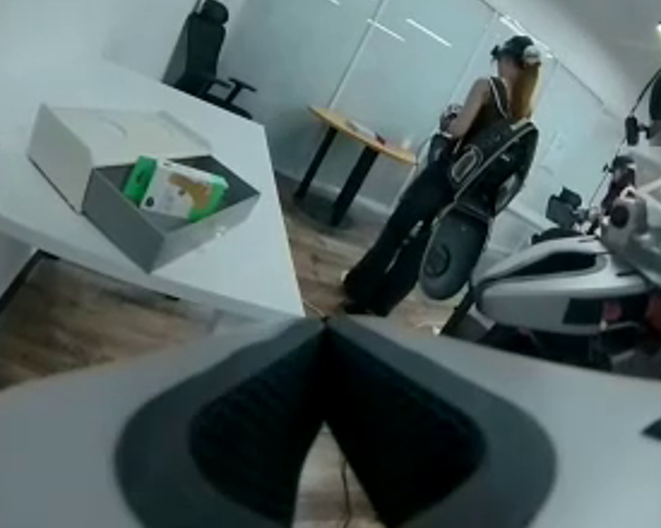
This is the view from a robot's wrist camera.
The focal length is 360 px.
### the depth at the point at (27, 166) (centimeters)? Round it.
Looks like 38 centimeters.

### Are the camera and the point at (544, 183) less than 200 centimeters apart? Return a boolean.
False

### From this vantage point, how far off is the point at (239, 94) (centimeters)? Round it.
I'd say 269 centimeters.

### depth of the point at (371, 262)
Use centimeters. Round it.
Depth: 196 centimeters.

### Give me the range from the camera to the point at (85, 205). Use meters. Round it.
It's 0.37 meters away.

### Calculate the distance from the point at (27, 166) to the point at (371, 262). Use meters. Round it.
Around 1.70 meters.

